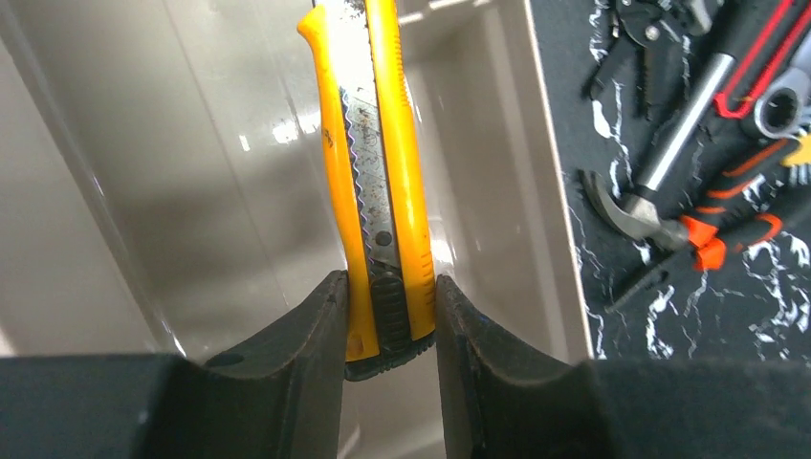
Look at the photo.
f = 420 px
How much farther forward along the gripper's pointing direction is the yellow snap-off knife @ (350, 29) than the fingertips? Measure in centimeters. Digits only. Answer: 4.2
